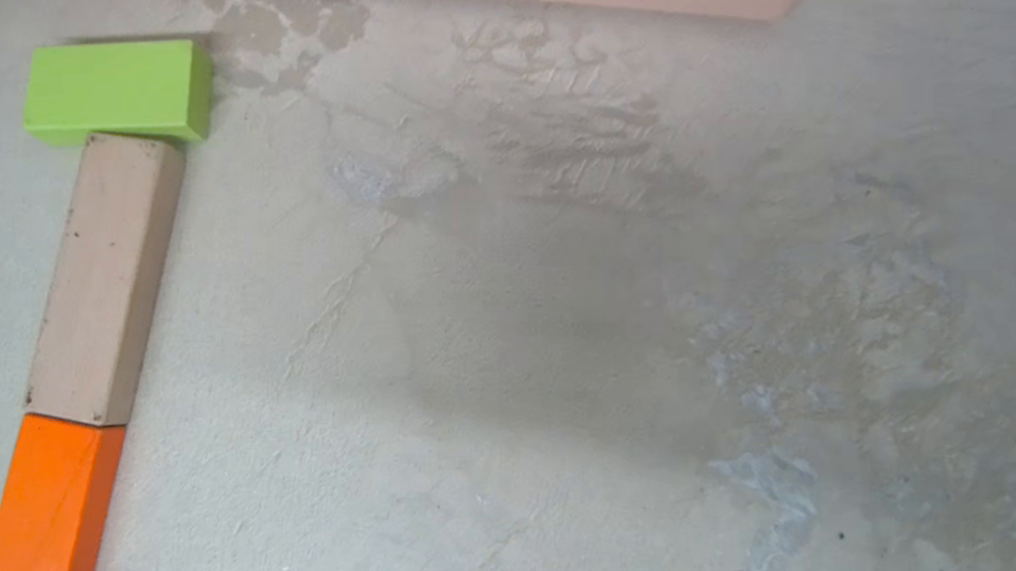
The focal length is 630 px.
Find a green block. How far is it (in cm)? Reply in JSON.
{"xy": [106, 86], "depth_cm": 22.1}
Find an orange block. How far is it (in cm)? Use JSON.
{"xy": [62, 469], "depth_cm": 20.2}
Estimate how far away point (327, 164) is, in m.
0.223
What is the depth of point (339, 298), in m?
0.216
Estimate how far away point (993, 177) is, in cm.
19.9
